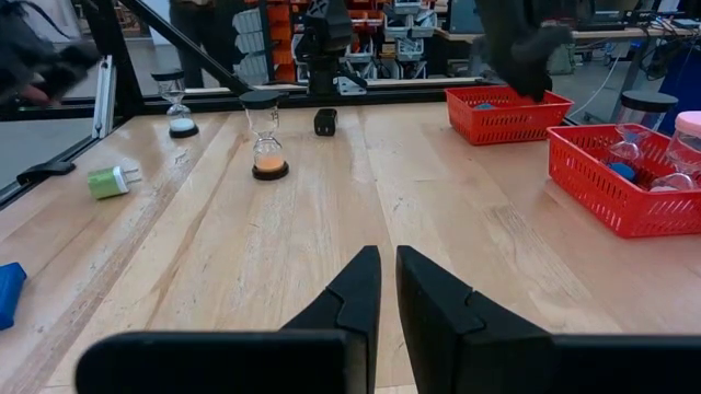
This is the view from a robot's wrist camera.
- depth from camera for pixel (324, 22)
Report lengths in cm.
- 58.5 cm
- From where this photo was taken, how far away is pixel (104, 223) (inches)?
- 14.3 in
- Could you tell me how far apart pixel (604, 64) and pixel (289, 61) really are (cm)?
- 345.8 cm
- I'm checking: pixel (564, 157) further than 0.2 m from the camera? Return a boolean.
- true
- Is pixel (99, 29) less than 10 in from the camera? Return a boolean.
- false
